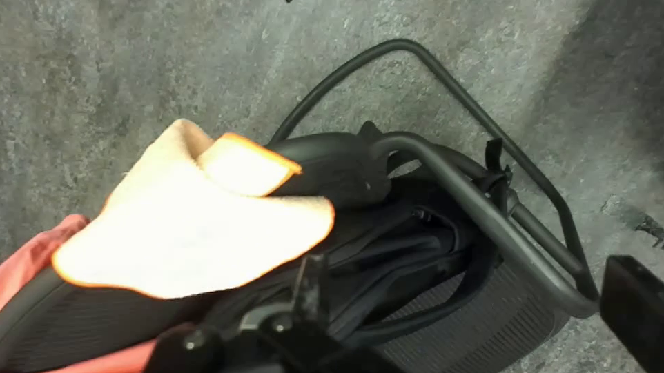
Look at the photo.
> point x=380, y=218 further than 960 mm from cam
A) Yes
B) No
B
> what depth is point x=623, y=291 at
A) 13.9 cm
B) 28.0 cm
A
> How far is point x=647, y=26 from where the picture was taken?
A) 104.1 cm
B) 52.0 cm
A
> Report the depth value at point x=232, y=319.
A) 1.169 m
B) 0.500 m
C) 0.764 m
B
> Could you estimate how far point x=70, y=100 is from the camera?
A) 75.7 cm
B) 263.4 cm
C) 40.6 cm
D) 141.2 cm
D
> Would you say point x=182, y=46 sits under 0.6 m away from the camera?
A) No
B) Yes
A
